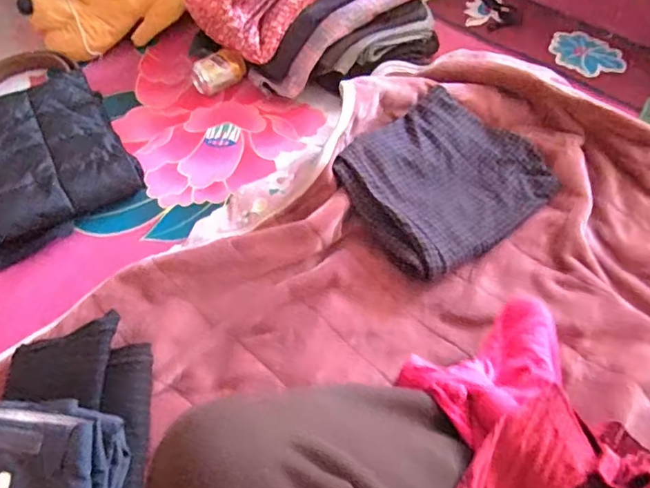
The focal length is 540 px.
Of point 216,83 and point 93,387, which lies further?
point 216,83

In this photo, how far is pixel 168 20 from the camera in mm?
1085

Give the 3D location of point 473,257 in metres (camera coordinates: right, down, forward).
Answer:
(0.214, 0.019, 0.786)

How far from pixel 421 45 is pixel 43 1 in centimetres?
74.3

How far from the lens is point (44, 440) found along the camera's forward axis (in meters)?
0.571

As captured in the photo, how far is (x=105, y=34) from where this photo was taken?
3.494 ft

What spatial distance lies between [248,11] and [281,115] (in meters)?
0.193

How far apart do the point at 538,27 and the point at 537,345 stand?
32.66 inches

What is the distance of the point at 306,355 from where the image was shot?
688 mm

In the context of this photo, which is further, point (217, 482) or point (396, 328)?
point (396, 328)

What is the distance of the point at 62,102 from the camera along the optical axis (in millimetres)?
921

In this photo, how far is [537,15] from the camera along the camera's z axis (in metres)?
1.181

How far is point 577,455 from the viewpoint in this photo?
495mm

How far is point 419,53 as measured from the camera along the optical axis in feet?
3.418

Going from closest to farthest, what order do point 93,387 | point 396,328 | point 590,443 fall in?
point 590,443 < point 93,387 < point 396,328

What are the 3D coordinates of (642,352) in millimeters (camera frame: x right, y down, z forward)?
(394, 134, 681)

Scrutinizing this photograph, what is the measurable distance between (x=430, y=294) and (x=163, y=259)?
373mm

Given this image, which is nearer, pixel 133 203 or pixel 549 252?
pixel 549 252

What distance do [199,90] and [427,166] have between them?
476 mm

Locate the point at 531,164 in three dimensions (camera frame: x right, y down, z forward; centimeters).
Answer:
(32.1, -12.3, 84.8)

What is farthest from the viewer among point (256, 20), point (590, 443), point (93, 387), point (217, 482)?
point (256, 20)

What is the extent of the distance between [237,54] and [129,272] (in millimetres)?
488

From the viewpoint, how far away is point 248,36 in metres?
0.965
